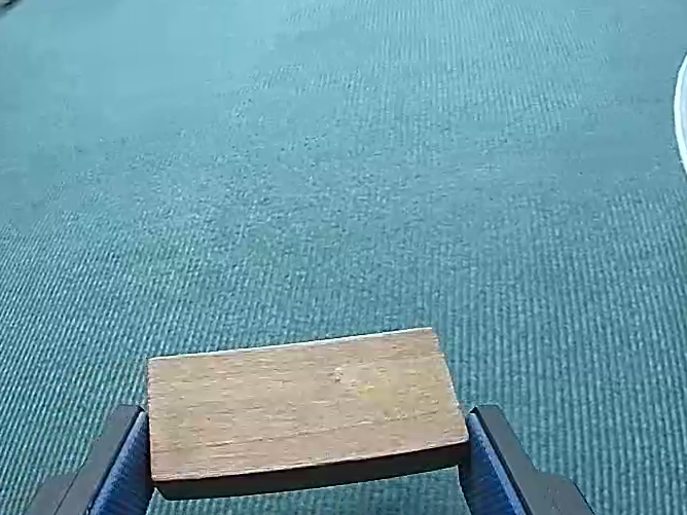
Operator: Please, the length of the brown wooden block seen at 362,407? Reply in plain English.
Robot: Around 5.8 cm, longest side.
